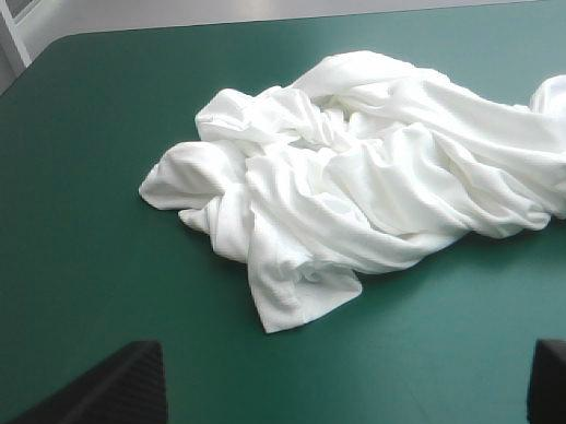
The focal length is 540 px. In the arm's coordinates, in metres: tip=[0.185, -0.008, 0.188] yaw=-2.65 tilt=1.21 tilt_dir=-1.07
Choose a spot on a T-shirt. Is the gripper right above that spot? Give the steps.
T-shirt: at (415, 176)
Where the gripper would land: below the image
Error right in the image ≈ 0.041 m
Error up in the image ≈ 0.202 m
Image right, in the arm's axes = (cos(yaw), sin(yaw)) = (cos(-2.65), sin(-2.65)) = (-0.882, -0.472)
Image up, in the arm's axes = (-sin(yaw), cos(yaw)) = (0.472, -0.882)
Move = error right × image right + error up × image up = 0.041 × (-0.882, -0.472) + 0.202 × (0.472, -0.882) = (0.059, -0.198) m
Goal = tip + move = (0.185, -0.008) + (0.059, -0.198) = (0.244, -0.206) m
Distance to move = √(0.059² + (-0.198)²) = 0.207 m
Lined up (within 0.02 m)? 0.207 ≥ 0.02, so no
